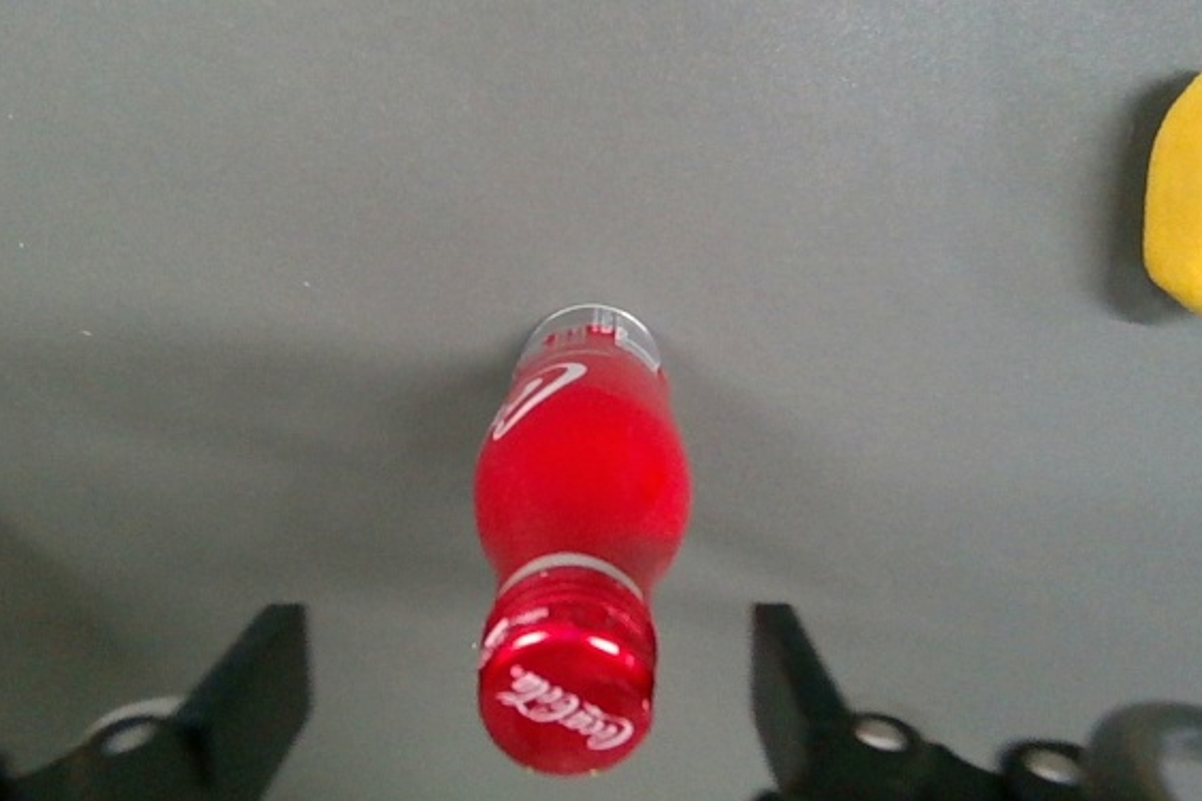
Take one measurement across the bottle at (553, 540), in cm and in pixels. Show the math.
Actual size ≈ 4.2 cm
Edge pixels: (481, 540), (679, 540)
Size in the image = 679 − 481 = 198 px
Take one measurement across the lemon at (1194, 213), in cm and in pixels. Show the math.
Actual size ≈ 7.2 cm
Edge pixels: (1194, 80), (1194, 310)
Size in the image = 310 − 80 = 230 px
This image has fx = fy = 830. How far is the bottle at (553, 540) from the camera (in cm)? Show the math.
Distance = focal length × actual size / size in the image = 830 × 4.2 / 198 = 17.6 cm
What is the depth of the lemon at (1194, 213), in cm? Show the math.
Distance = focal length × actual size / size in the image = 830 × 7.2 / 230 = 26.0 cm
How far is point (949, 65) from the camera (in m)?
0.28
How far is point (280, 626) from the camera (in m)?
0.13
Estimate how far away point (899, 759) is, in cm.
9.2
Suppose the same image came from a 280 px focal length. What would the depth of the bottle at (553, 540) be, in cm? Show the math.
Distance = focal length × actual size / size in the image = 280 × 4.2 / 198 = 5.9 cm
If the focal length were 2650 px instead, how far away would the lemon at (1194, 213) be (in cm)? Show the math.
Distance = focal length × actual size / size in the image = 2650 × 7.2 / 230 = 83.0 cm
